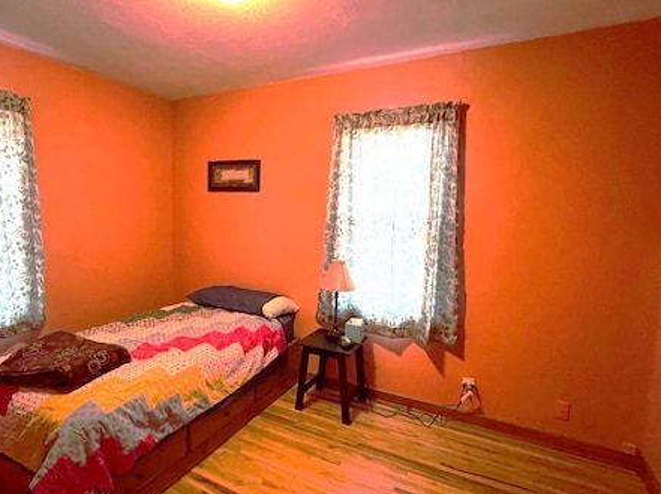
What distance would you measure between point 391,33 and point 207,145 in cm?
189

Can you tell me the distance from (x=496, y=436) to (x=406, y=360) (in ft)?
2.31

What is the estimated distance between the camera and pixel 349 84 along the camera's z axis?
9.16 feet

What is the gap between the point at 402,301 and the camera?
8.80 ft

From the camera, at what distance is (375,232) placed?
8.96 ft

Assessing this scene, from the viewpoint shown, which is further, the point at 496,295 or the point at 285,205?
the point at 285,205

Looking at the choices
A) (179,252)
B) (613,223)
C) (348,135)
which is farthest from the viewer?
(179,252)

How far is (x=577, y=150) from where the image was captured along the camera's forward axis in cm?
232

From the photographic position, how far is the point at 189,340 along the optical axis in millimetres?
2299

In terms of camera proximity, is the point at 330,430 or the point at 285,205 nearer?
the point at 330,430

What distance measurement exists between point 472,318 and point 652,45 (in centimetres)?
176

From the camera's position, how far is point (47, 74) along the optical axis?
7.93 feet

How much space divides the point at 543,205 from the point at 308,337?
175cm

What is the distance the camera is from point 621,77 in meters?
2.22

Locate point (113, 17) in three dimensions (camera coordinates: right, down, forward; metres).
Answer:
(-1.21, -1.27, 1.94)

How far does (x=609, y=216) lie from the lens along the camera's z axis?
7.51 feet

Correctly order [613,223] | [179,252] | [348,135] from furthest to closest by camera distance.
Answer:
[179,252]
[348,135]
[613,223]

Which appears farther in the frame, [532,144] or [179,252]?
[179,252]

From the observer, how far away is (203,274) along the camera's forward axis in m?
3.51

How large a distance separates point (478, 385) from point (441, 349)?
318mm

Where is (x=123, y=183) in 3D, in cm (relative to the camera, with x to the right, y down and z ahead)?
(-183, -55, 306)

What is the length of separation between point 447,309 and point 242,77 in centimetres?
235

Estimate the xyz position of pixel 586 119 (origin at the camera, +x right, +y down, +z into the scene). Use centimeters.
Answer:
(143, -72, 229)
